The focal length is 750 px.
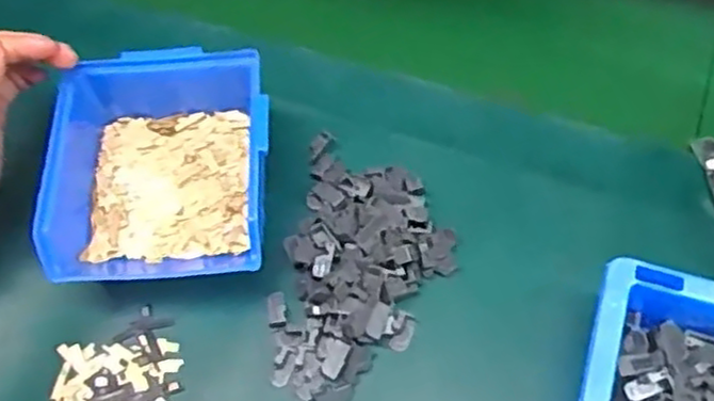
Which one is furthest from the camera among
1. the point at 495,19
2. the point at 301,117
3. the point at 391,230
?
the point at 495,19

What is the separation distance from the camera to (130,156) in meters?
0.476

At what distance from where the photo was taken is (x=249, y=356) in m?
0.430

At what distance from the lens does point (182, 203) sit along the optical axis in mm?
462

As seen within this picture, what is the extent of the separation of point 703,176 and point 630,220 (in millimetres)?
52

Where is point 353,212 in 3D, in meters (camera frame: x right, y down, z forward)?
(-0.002, 0.007, 0.450)

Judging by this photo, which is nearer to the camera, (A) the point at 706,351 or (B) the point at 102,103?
(A) the point at 706,351

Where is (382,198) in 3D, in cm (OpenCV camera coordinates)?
(1.5, -0.1, 45.6)

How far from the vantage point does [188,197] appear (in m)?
0.464

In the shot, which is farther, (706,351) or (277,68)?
(277,68)

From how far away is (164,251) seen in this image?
0.453 meters

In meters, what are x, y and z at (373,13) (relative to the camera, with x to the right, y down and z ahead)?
(0.013, -0.144, 0.582)

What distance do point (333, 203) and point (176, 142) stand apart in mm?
110

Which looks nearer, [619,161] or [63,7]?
[619,161]

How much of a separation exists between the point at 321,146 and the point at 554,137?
0.154 meters

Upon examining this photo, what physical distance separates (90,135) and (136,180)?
4.3cm

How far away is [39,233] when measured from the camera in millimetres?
406

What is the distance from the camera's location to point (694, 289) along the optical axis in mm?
366

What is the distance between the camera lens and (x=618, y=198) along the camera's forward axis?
1.552 feet

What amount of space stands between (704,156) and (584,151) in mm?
73

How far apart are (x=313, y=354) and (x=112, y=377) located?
0.375 ft

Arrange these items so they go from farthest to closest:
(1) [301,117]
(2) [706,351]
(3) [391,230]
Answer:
1. (1) [301,117]
2. (3) [391,230]
3. (2) [706,351]

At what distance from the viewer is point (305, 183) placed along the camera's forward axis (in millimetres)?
478
